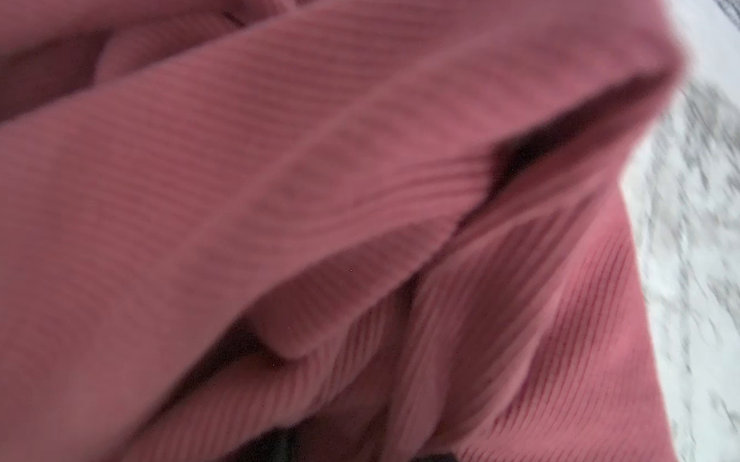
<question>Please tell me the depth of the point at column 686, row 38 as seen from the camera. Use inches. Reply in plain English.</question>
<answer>The camera is separated from the point at column 686, row 38 by 8.8 inches.</answer>
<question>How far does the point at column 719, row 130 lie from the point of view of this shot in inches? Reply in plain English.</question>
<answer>Relative to the camera, the point at column 719, row 130 sits at a depth of 9.0 inches.</answer>
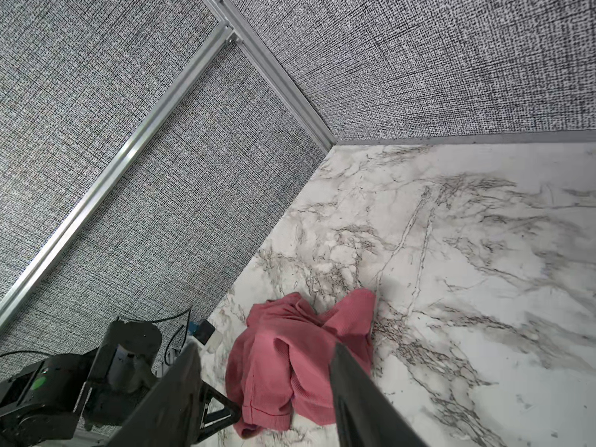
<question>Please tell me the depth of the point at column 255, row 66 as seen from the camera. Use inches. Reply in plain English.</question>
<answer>The camera is separated from the point at column 255, row 66 by 24.5 inches.</answer>
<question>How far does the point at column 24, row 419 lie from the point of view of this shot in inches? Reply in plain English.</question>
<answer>Relative to the camera, the point at column 24, row 419 sits at a depth of 9.7 inches.</answer>
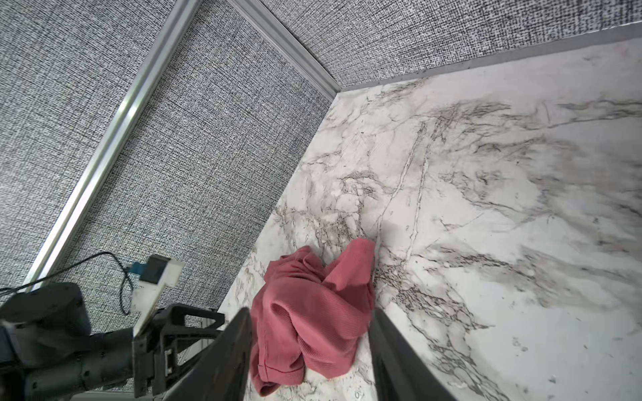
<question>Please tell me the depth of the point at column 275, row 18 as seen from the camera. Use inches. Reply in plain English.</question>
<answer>The camera is separated from the point at column 275, row 18 by 21.3 inches.</answer>
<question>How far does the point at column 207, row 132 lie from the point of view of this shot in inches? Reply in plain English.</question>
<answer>Relative to the camera, the point at column 207, row 132 sits at a depth of 22.6 inches.</answer>
